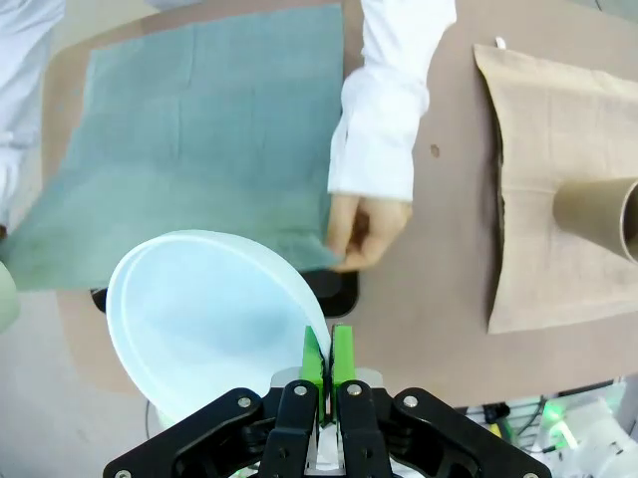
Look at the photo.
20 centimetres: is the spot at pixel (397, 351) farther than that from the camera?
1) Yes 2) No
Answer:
1
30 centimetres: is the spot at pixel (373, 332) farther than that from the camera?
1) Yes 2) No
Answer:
1
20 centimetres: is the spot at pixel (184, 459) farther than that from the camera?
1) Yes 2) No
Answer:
2
